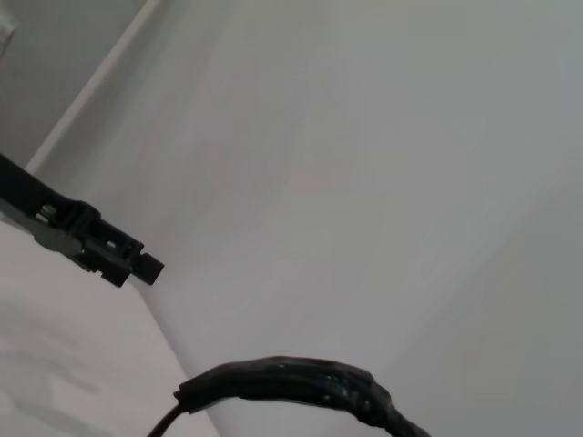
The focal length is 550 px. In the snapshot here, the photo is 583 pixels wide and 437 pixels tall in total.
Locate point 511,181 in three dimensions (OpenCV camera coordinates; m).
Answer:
(0.163, -0.029, 0.423)

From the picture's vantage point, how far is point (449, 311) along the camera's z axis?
0.42 m

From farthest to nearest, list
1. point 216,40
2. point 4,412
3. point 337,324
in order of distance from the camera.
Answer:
point 216,40 > point 337,324 > point 4,412

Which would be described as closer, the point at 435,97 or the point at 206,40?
the point at 435,97

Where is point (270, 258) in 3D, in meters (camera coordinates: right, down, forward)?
(-0.027, 0.038, 0.546)

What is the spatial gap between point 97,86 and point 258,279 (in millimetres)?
386

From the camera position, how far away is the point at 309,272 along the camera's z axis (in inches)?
20.09

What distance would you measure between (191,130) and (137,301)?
218 millimetres

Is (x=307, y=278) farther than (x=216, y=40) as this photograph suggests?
No

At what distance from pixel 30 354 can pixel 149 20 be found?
52.0cm

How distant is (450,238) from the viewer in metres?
0.44

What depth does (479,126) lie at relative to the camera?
0.45 meters

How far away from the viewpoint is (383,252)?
470 mm

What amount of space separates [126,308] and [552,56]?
19.28 inches

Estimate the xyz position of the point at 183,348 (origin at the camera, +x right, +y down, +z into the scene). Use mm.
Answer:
(-119, 134, 578)

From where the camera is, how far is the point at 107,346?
516mm

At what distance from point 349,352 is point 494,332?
0.12 m

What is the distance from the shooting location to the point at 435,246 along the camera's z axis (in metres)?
0.44

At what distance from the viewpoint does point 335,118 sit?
551mm

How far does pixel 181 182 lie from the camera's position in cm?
66.3

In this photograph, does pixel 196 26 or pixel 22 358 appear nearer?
pixel 22 358

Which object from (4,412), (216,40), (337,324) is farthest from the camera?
(216,40)

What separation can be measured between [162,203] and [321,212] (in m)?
0.24
